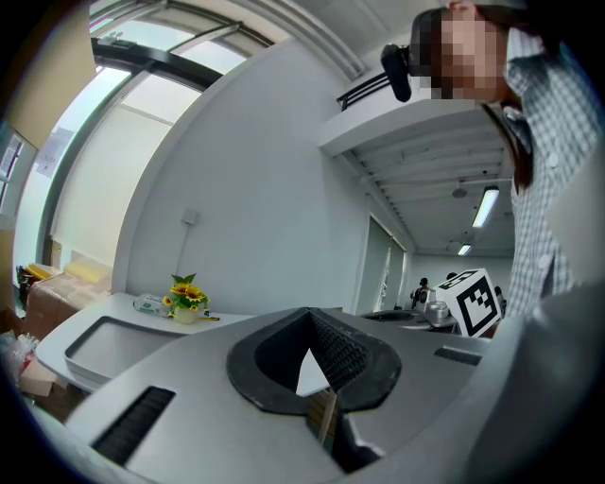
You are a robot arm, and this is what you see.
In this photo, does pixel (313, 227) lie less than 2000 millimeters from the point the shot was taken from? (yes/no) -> yes
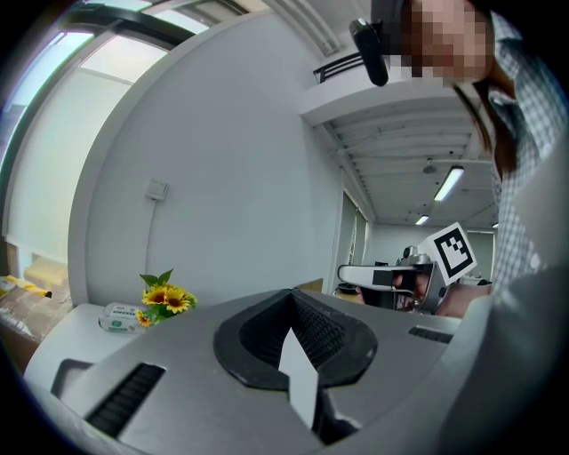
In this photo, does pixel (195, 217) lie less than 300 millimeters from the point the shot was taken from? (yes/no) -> no
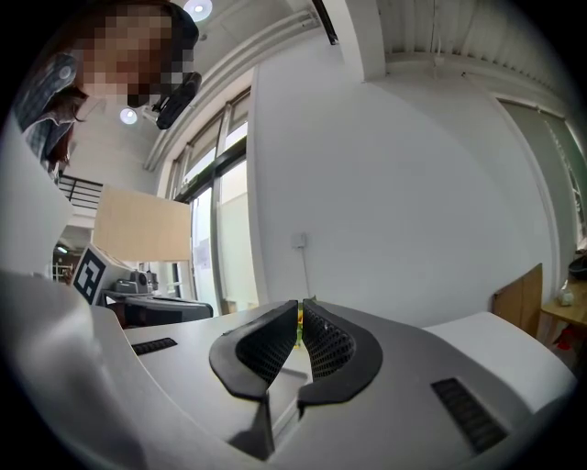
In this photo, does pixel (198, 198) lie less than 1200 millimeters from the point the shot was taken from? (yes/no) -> no
